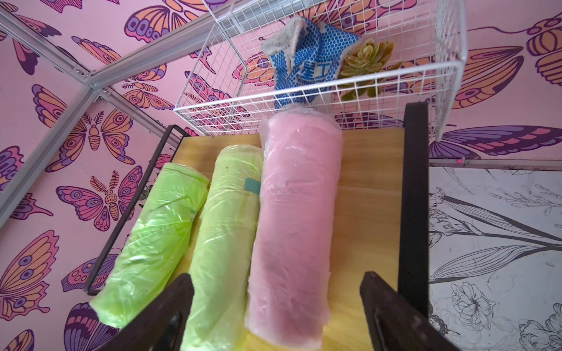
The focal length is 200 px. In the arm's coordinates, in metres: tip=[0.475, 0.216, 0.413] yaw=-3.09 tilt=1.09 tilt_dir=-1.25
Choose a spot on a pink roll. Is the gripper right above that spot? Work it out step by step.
Pink roll: at (294, 219)
Going straight down, the gripper lands at: (287, 286)
Offset right in the image ≈ 0.007 m
Offset up in the image ≈ 0.033 m
Image right, in the arm's axes = (cos(yaw), sin(yaw)) = (cos(-3.09), sin(-3.09)) = (-0.999, -0.052)
Image up, in the arm's axes = (-sin(yaw), cos(yaw)) = (0.052, -0.999)
Move = offset right × image right + offset up × image up = 0.007 × (-0.999, -0.052) + 0.033 × (0.052, -0.999) = (-0.005, -0.033) m
New position = tip + move = (0.475, 0.216) + (-0.005, -0.033) = (0.470, 0.183) m
Length of the move = √((-0.005)² + (-0.033)²) = 0.033 m
Lined up (within 0.02 m)? 0.033 ≥ 0.02, so no
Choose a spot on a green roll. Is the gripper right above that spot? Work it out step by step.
Green roll: at (225, 237)
Going straight down, the gripper lands at: (287, 286)
Offset right in the image ≈ -0.042 m
Offset up in the image ≈ 0.027 m
Image right, in the arm's axes = (cos(yaw), sin(yaw)) = (cos(-3.09), sin(-3.09)) = (-0.999, -0.052)
Image up, in the arm's axes = (-sin(yaw), cos(yaw)) = (0.052, -0.999)
Move = offset right × image right + offset up × image up = -0.042 × (-0.999, -0.052) + 0.027 × (0.052, -0.999) = (0.043, -0.025) m
New position = tip + move = (0.475, 0.216) + (0.043, -0.025) = (0.518, 0.191) m
Length of the move = √(0.043² + (-0.025)²) = 0.050 m
Lined up (within 0.02 m)? 0.050 ≥ 0.02, so no
